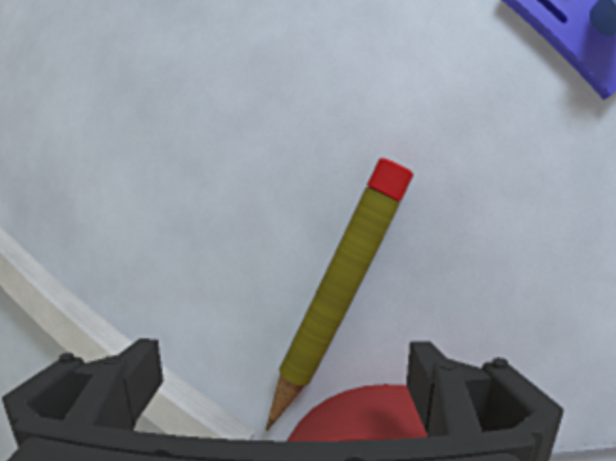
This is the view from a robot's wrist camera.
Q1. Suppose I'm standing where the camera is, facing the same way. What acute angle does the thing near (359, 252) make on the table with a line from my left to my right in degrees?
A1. 65°

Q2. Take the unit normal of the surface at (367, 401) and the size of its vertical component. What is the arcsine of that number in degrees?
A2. 0°

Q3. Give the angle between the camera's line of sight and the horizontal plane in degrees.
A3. 75°

